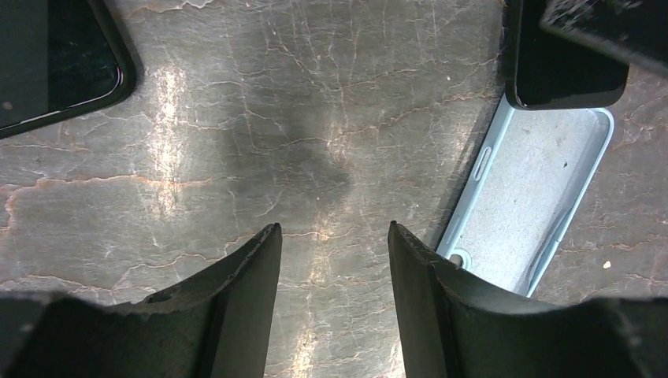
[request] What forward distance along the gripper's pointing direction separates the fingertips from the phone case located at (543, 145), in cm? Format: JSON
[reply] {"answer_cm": 6.9}
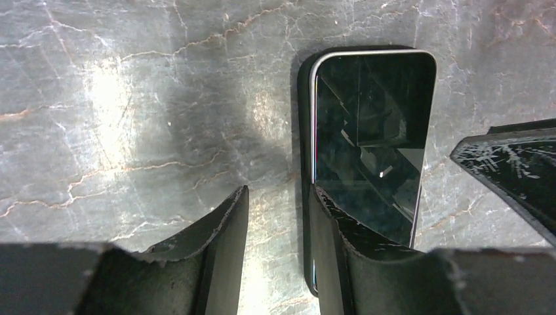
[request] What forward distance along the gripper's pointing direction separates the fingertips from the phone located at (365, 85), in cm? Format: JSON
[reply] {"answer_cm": 3.9}
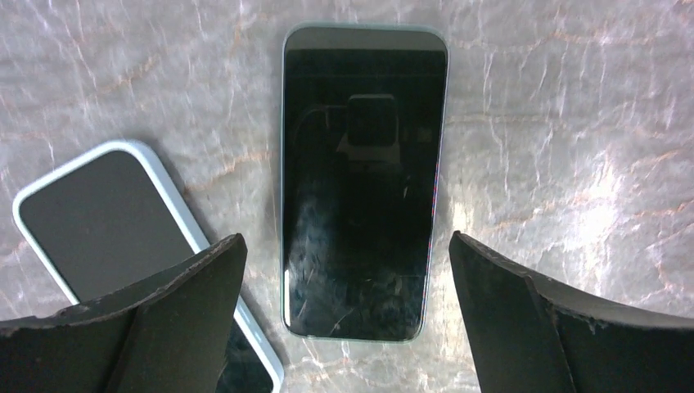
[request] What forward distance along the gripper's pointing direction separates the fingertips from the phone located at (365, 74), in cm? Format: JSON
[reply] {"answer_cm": 5.6}
